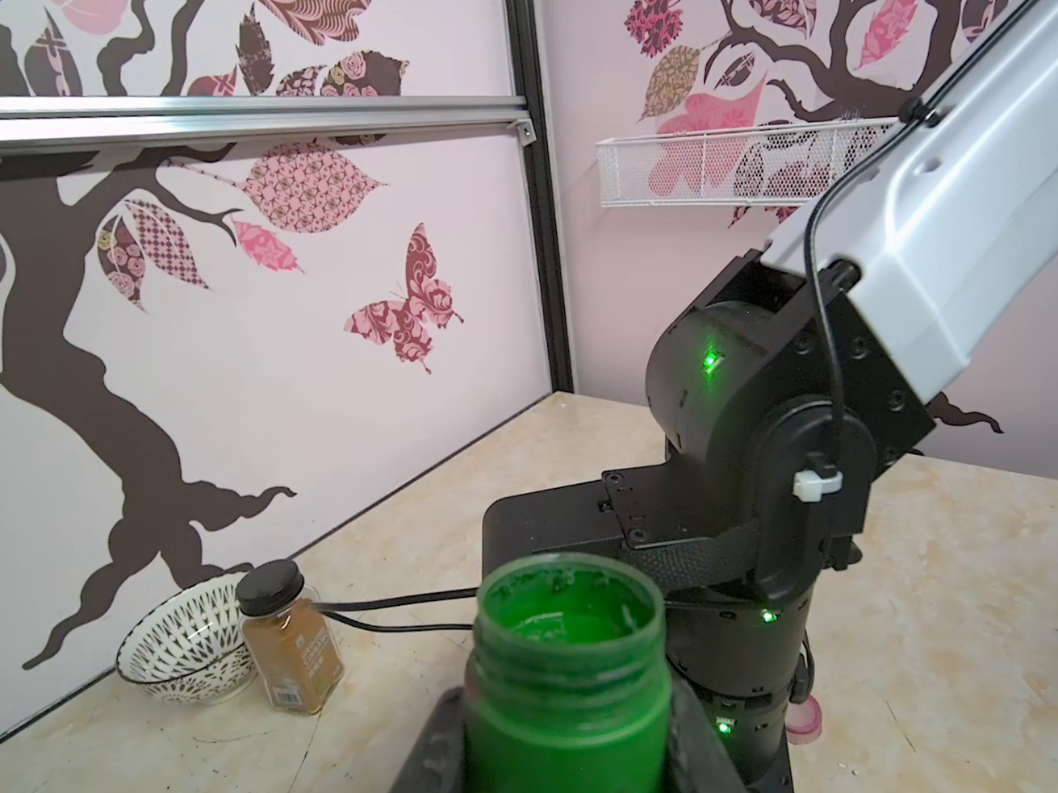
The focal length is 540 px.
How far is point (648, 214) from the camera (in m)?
0.796
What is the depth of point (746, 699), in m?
0.207
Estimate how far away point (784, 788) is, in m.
0.238
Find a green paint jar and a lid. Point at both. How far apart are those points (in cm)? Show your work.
Green paint jar: pixel (568, 669), depth ≈ 7.3 cm
Lid: pixel (272, 586), depth ≈ 38.8 cm
Gap across the image ≈ 22.2 cm
Depth gap = 38.8 - 7.3 = 31.5 cm
Straight-line distance = √(gap across the image² + depth gap²) = √(22.2² + 31.5²) = 38.5 cm
